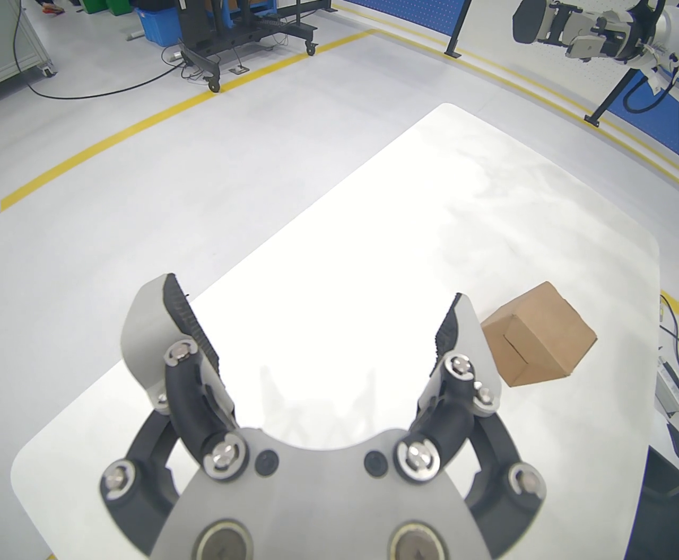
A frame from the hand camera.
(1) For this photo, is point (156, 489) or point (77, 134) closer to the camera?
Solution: Point (156, 489) is closest.
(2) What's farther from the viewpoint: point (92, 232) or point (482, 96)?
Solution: Farther: point (482, 96)
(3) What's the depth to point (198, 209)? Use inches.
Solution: 46.2 in or so.
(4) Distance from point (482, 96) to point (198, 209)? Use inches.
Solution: I get 94.7 in.
